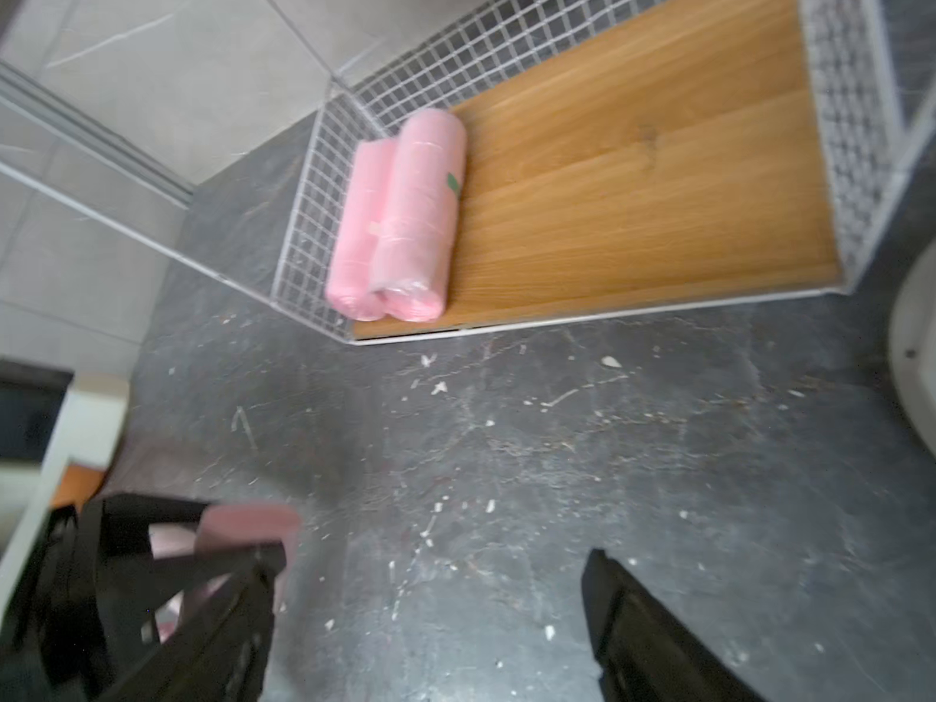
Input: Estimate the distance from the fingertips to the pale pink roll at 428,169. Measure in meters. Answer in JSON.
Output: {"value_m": 0.235}
